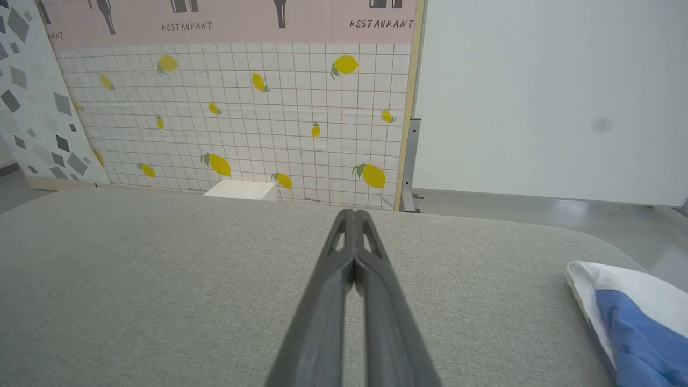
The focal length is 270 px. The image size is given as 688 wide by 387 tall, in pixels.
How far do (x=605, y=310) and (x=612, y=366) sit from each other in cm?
4.9

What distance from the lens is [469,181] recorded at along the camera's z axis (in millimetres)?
1088

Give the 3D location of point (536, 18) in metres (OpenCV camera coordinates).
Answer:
(0.597, -0.541, 0.791)

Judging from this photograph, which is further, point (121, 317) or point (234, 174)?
point (234, 174)

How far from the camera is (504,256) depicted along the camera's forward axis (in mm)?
348

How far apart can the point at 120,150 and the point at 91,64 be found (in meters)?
0.341

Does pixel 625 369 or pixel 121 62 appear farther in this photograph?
pixel 121 62

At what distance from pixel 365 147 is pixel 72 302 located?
0.789 metres

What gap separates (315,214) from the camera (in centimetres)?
43.1

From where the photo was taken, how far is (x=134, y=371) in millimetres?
209

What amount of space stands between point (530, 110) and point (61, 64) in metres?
1.742

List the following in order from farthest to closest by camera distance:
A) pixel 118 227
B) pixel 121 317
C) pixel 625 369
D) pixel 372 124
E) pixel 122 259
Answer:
pixel 372 124, pixel 118 227, pixel 122 259, pixel 121 317, pixel 625 369

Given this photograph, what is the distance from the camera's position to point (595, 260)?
1.141ft

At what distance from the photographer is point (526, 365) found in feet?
0.718

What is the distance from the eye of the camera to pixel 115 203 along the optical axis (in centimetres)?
47.1

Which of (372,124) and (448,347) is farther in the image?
(372,124)

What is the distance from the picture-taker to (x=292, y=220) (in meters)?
0.413

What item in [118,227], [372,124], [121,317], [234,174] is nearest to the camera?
[121,317]

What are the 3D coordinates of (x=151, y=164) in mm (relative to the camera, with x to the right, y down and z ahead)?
(-810, -120, 1106)

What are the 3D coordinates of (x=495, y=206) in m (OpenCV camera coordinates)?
(0.648, 0.056, 1.124)

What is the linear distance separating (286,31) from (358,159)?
17.98 inches

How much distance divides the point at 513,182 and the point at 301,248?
1028mm

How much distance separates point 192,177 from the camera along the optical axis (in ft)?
3.614
